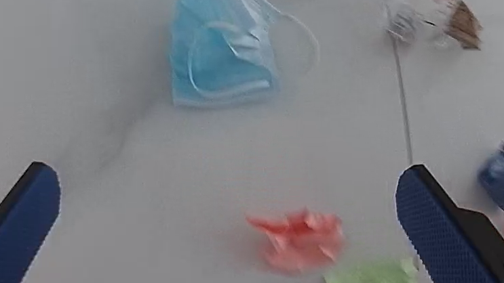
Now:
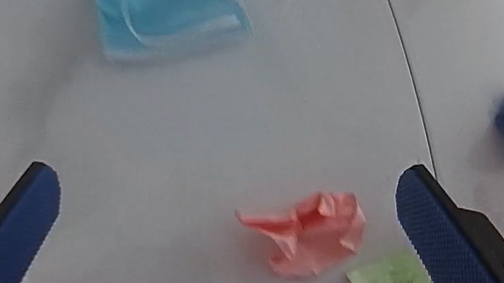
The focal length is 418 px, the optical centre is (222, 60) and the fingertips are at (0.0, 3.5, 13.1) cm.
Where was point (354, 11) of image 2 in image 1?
[367, 78]
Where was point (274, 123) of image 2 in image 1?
[287, 159]
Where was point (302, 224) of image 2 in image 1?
[294, 231]
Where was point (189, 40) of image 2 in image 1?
[233, 96]
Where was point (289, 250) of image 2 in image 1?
[279, 246]
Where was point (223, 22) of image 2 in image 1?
[258, 84]
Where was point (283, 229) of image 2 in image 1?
[277, 230]
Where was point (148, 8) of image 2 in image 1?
[206, 70]
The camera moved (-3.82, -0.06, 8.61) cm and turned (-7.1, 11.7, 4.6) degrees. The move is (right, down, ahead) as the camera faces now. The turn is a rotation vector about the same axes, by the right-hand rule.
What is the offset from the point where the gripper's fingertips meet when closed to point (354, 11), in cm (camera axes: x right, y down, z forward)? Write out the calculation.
In image 1: (367, 78)
Lens distortion: small
Without the rotation = (367, 78) rotated by (7.1, -11.7, -4.6) degrees = (276, 19)
Shift in x = 276 − 354 = -78 px
Pixels from centre = 276 − 222 = 54 px
Depth = (focal length × move right − pixels from centre × move ahead) / shift = (418 × (-3.82) − 54 × 8.61) / (-78) = (-1596.76 − 464.94) / (-78) = -2061.7 / (-78) = 26.4 cm
Right of the camera ≈ 8.7 cm
Down from the camera ≈ -3.2 cm
Offset = (right, down, depth) − fingertips = (8.7, -3.2, 26.4) − (0.0, 3.5, 13.1) = (8.7, -6.7, 13.3) cm
Between the fingers? no
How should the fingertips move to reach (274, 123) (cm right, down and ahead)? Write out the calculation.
In image 1: (287, 159)
Lens distortion: small
Without the rotation = (287, 159) rotated by (7.1, -11.7, -4.6) degrees = (206, 103)
Shift in x = 206 − 274 = -68 px
Pixels from centre = 206 − 222 = -16 px
Depth = (focal length × move right − pixels from centre × move ahead) / shift = (418 × (-3.82) − (-16) × 8.61) / (-68) = (-1596.76 − (-137.76)) / (-68) = -1459 / (-68) = 21.5 cm
Right of the camera = (x − centre x) × depth / focal length = (274 − 222) × 21.5 / 418 = 2.7 cm
Down from the camera = (y − centre y) × depth / focal length = (123 − 60) × 21.5 / 418 = 3.2 cm
Offset = (right, down, depth) − fingertips = (2.7, 3.2, 21.5) − (0.0, 3.5, 13.1) = (2.7, -0.3, 8.4) cm
Between the fingers? no
